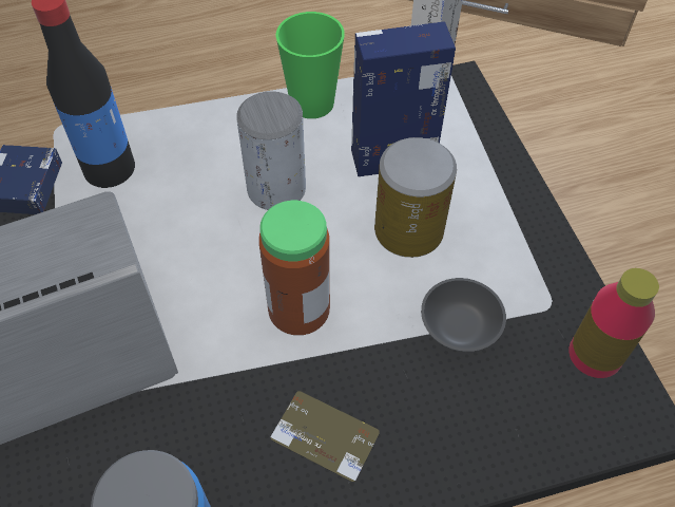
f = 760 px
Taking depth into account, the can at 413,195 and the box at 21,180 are 0.435 metres apart.
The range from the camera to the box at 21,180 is 0.827 metres.
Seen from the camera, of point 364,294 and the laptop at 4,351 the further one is point 364,294.
